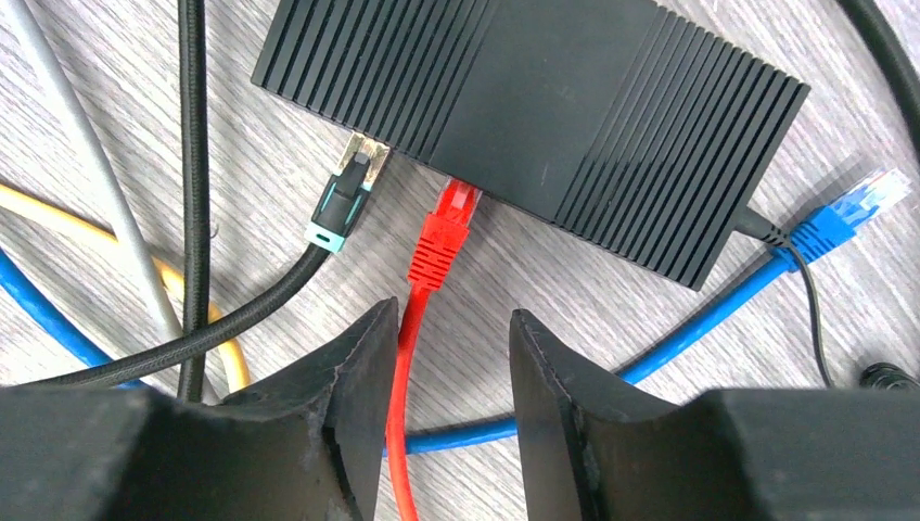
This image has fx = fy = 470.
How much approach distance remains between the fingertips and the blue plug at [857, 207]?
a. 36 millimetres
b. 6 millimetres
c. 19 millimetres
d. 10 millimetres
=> a
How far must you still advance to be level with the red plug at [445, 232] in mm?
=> 14 millimetres
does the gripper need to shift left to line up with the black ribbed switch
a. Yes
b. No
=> b
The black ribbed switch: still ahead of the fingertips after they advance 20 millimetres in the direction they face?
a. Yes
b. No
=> a
